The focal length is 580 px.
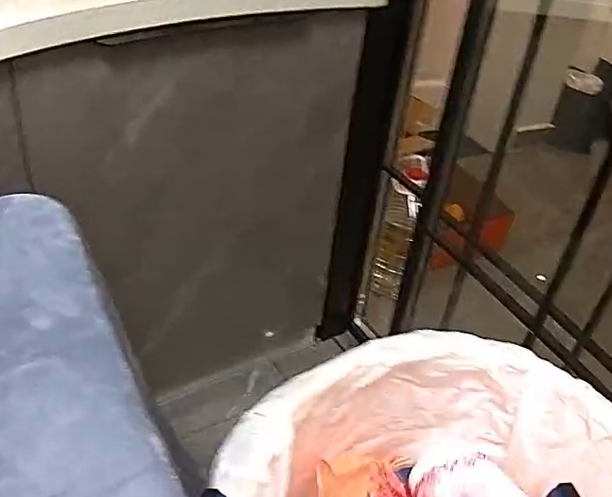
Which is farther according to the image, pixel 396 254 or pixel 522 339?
pixel 396 254

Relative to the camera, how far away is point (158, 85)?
0.74 metres

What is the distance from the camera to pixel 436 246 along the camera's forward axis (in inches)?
36.90

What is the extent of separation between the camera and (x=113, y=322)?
0.34 metres

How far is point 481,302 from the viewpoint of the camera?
0.87 m

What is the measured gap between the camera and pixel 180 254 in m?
0.92

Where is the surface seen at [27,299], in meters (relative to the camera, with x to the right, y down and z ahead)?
(-0.175, 0.026, 0.335)

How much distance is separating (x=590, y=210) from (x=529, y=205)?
111 mm

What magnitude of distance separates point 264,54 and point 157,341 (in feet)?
1.73

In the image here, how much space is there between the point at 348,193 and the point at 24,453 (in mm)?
852

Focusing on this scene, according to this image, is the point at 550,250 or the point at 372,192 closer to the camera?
the point at 550,250

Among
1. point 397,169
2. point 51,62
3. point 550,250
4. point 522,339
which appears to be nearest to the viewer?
point 51,62

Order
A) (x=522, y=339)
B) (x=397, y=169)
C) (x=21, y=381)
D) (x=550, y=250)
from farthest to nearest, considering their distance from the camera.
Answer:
(x=397, y=169) → (x=522, y=339) → (x=550, y=250) → (x=21, y=381)

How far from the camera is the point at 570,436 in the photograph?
0.33m

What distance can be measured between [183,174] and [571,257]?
1.804ft

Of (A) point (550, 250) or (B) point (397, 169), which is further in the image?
(B) point (397, 169)

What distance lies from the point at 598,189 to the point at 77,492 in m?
0.62

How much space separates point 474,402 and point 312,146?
0.65m

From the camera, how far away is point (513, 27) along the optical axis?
69.1cm

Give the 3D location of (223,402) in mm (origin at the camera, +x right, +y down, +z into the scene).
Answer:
(-171, 308, 1147)

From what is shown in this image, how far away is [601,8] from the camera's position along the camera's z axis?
56.4 centimetres

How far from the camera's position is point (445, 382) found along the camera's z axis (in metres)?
0.34

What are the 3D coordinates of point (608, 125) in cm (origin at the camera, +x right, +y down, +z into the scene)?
(34.0, -15.4, 59.7)
